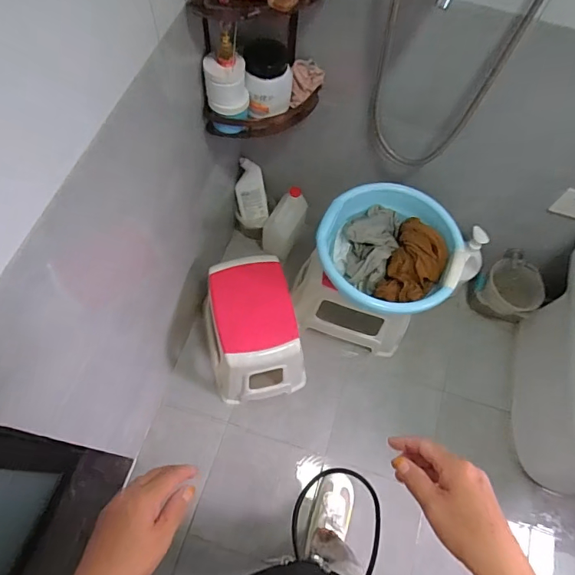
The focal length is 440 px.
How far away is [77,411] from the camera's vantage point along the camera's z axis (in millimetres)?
841

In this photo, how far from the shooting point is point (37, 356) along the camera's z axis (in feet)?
2.189

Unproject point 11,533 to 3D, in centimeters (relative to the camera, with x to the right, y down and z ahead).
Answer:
(-65.0, 58.1, 103.5)

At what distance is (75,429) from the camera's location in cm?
85.4

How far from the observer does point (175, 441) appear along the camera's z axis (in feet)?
4.175

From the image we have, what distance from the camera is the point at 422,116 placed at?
40.97 inches

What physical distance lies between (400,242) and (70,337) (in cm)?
76.2

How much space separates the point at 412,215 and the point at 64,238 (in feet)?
2.721

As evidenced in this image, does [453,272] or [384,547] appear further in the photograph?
[384,547]

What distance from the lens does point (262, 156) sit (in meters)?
1.348

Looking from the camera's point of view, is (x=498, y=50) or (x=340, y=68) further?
(x=340, y=68)

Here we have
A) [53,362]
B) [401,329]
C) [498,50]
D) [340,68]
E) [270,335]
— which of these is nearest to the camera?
[53,362]

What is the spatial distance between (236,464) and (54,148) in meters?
1.014

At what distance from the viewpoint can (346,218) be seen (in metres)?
1.143

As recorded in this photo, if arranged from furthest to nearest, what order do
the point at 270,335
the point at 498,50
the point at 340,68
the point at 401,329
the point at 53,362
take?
the point at 401,329 → the point at 270,335 → the point at 340,68 → the point at 498,50 → the point at 53,362

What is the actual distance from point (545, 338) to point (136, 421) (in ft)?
4.034

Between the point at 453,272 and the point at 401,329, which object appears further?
the point at 401,329

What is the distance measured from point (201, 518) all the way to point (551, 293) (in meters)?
1.225

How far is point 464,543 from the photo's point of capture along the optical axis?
13.72 inches

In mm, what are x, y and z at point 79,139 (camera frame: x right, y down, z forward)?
(-283, -201, 598)

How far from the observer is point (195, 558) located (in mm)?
1181

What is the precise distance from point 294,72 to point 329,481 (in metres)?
1.037

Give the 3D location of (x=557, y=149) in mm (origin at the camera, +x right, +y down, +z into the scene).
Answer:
(723, -370, 1174)
